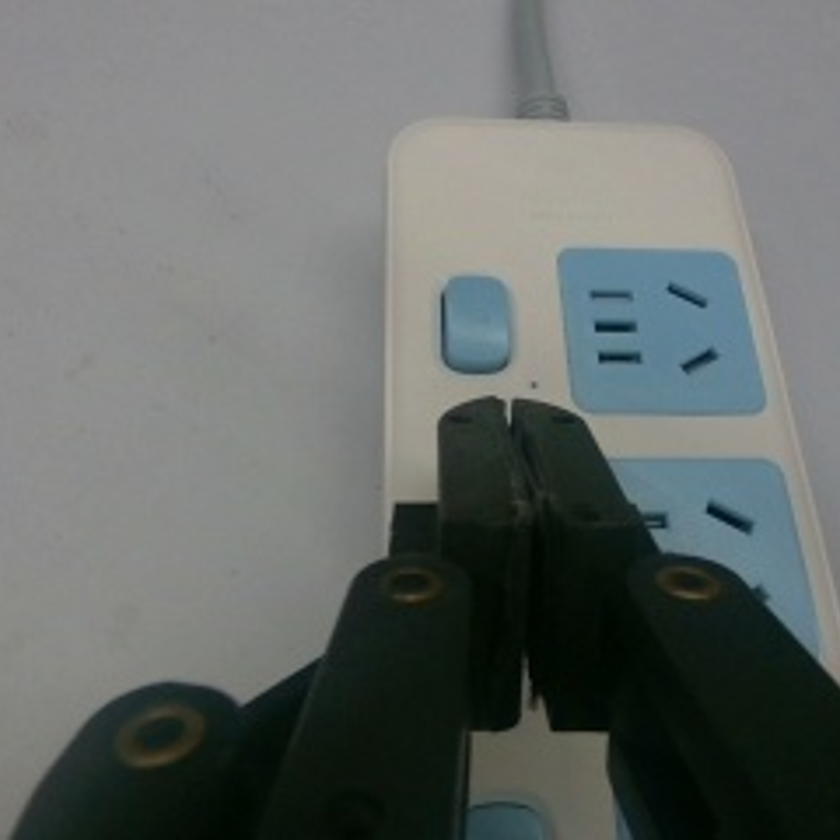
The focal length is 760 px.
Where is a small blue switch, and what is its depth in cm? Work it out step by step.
Position in the image: (474, 299)
Endpoints: (442, 325), (509, 325)
Size in pixels = 509 − 442 = 67 px
True size ≈ 1.1 cm
Depth = focal length × true size / size in pixels = 760 × 1.1 / 67 = 12.5 cm
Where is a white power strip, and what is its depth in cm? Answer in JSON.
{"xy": [579, 299], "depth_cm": 13.7}
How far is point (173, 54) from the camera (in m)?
0.196
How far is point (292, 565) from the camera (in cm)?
14.3
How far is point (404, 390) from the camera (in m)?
0.128
